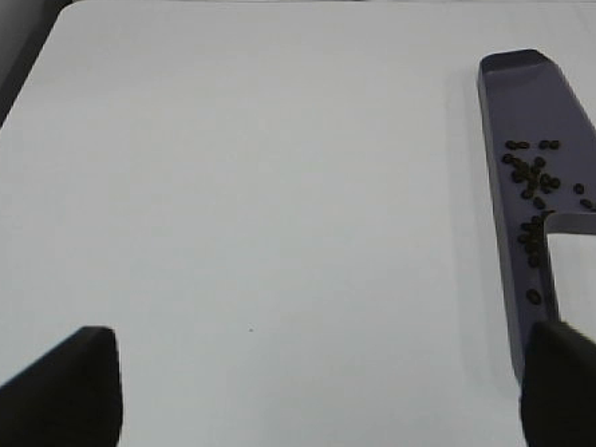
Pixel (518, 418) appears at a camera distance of 15.0 in.
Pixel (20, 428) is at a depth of 3.4 in.
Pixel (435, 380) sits 15.6 in from the camera.
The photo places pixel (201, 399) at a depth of 15.4 in.
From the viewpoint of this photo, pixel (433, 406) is 15.2 in away.
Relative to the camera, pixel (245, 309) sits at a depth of 16.8 in.
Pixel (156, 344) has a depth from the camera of 16.3 in.
